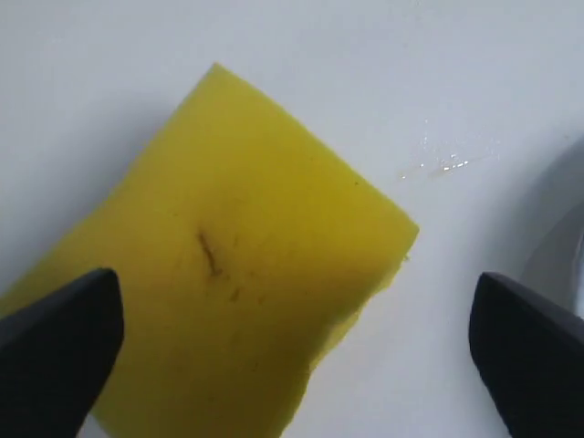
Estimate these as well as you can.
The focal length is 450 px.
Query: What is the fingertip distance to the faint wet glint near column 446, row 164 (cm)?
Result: Around 14.5 centimeters
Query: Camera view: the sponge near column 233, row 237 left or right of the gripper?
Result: Left
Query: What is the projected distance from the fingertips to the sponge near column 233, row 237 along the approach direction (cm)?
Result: Around 3.1 centimeters
